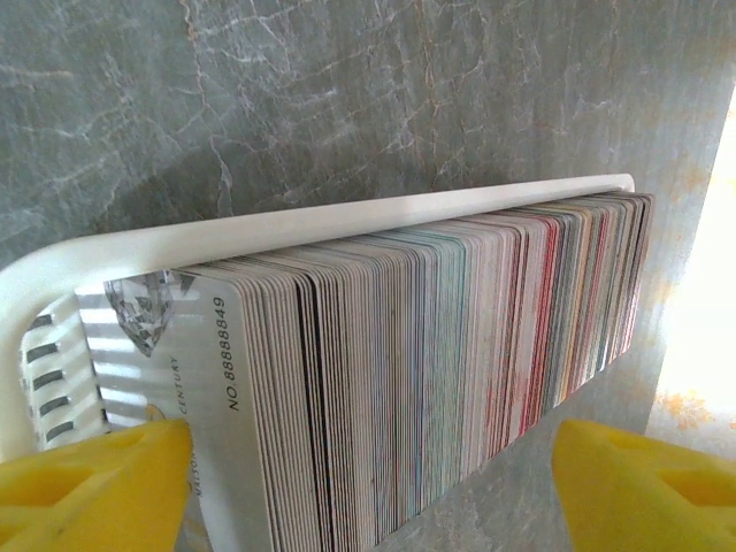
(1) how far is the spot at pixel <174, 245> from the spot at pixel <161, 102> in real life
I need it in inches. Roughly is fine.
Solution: 2 inches.
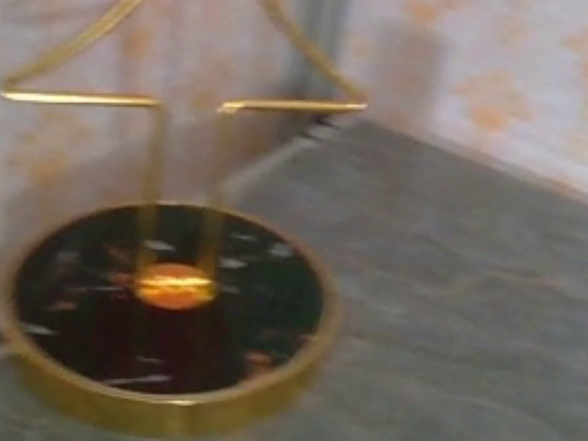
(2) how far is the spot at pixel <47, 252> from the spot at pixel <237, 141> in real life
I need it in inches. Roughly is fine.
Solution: 10 inches.
